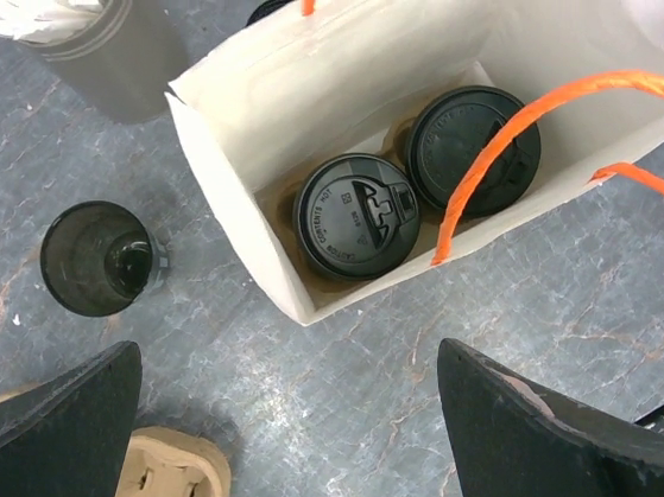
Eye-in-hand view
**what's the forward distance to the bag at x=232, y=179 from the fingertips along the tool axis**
93 mm along the approach axis.

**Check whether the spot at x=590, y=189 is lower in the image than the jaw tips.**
No.

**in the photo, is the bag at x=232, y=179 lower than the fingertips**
No.

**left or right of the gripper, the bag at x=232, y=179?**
Left, no doubt.

